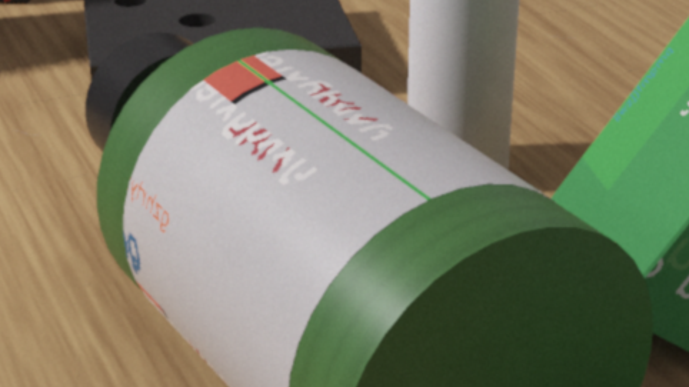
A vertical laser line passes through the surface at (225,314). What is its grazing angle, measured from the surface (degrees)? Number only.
9
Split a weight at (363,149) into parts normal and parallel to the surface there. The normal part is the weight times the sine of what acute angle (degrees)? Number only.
82
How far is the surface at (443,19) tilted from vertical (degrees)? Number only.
0
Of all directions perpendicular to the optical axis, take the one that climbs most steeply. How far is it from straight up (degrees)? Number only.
28
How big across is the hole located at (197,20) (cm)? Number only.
1.0
